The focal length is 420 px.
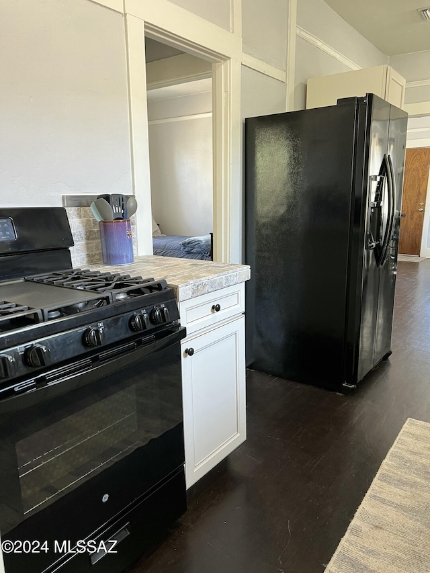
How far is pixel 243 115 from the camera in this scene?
2838mm

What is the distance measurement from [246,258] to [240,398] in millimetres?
1275

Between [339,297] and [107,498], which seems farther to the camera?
[339,297]

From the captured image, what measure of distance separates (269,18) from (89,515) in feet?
10.3

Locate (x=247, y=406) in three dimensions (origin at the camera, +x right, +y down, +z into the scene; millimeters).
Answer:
(197, 728, 2539)

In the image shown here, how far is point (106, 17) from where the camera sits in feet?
6.15

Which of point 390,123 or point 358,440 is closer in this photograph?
point 358,440

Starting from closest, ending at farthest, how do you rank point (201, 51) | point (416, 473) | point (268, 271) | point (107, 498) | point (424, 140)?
point (107, 498) < point (416, 473) < point (201, 51) < point (268, 271) < point (424, 140)

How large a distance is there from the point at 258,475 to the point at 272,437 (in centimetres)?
32

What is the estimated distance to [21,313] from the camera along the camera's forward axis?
3.61 feet

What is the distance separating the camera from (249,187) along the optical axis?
9.49 feet

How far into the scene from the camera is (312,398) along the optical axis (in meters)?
2.66

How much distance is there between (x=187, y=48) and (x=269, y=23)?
89 centimetres

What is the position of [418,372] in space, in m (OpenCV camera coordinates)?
(1.46, 0.62, 3.01)

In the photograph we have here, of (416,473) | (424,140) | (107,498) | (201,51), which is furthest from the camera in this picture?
(424,140)

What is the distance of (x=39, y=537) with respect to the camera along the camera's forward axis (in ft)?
3.58

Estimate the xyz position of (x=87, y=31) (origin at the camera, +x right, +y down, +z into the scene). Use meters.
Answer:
(-0.55, -1.10, 1.81)

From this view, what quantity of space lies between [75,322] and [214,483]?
114cm

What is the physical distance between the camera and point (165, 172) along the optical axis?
23.7 ft

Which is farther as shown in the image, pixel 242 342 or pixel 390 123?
pixel 390 123

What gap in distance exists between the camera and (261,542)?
1.55 metres

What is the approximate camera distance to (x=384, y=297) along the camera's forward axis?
118 inches

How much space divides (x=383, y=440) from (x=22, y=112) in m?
2.26
